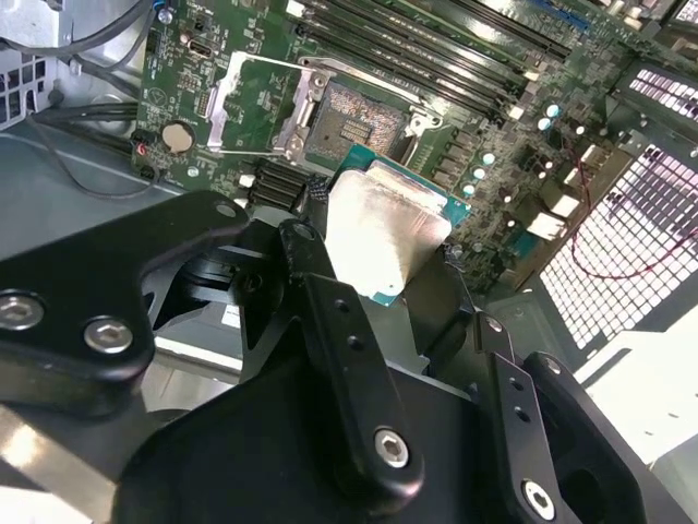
**Question:** So how far away from us is the small flat square cpu at pixel <382, 235> in this picture in metres? Just the number.
**Answer:** 0.144

**Question:** How far is the thin silvery-grey framed cpu cover at pixel <220, 108> from me, looking through this camera in metres? Just the number.
**Answer:** 0.291

**Question:** The surface at <459, 307> and the surface at <663, 142>: which one is nearer to the camera?
**Answer:** surface at <459, 307>

